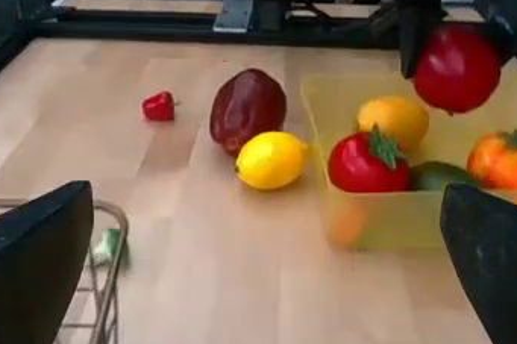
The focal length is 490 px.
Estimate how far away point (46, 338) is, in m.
0.085
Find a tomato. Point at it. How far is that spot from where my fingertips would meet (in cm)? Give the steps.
Where the fingertips would meet: pixel (273, 204), depth ≈ 11.0 cm
Tomato: pixel (457, 70), depth ≈ 35.9 cm
Ahead = object depth - fingertip depth = 35.9 - 11.0 = 24.9 cm
Right of the fingertips ≈ 15.9 cm
Down from the fingertips ≈ -5.5 cm
Total distance = √(ahead² + right² + down²) = √(24.9² + 15.9² + (-5.5)²) = 30.1 cm
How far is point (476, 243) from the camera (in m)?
0.095
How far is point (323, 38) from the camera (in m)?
0.717
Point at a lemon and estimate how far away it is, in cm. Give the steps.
Position in the image: (272, 158)
Opposite edges: (237, 161), (305, 161)
Size in pixels = 305 - 237 = 68 px
Real size ≈ 6.2 cm
Depth = focal length · real size / size in pixels = 490 · 6.2 / 68 = 44.7 cm
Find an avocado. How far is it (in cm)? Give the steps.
Position in the image: (432, 175)
Opposite edges: (413, 175), (470, 175)
Size in pixels = 470 - 413 = 57 px
Real size ≈ 4.5 cm
Depth = focal length · real size / size in pixels = 490 · 4.5 / 57 = 38.7 cm
